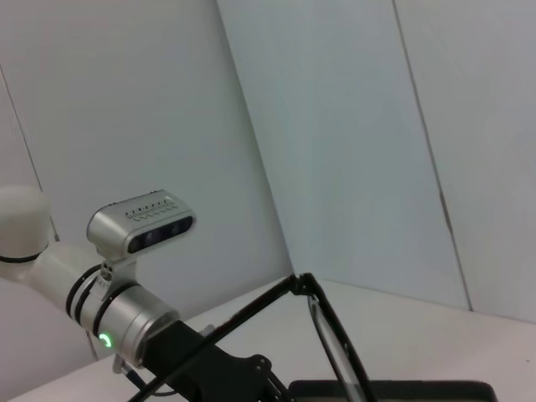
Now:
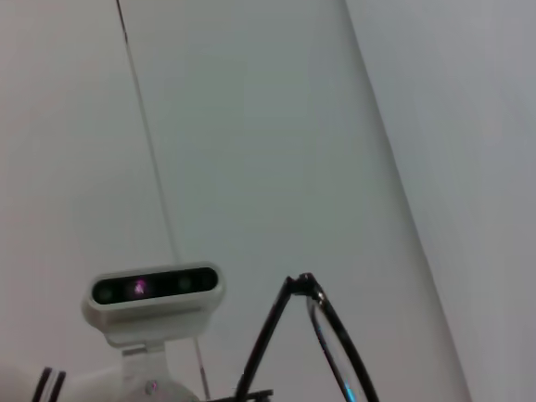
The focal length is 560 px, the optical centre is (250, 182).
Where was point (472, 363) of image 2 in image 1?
[290, 210]
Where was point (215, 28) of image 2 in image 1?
out of view
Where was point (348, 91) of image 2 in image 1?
out of view
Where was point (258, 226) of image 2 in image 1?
[107, 104]
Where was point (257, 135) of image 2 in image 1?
[101, 14]
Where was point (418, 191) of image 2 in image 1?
[250, 71]
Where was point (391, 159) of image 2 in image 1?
[227, 40]
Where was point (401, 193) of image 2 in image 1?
[236, 72]
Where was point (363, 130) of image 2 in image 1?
[202, 12]
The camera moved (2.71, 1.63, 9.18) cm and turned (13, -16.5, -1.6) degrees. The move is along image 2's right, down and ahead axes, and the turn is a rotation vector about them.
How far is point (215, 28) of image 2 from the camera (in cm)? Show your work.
Same point in image 1: out of view, so can't triangulate
Depth ≈ 84.3 cm
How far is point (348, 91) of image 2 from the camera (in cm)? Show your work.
Same point in image 1: out of view, so can't triangulate
Depth ≈ 86.8 cm
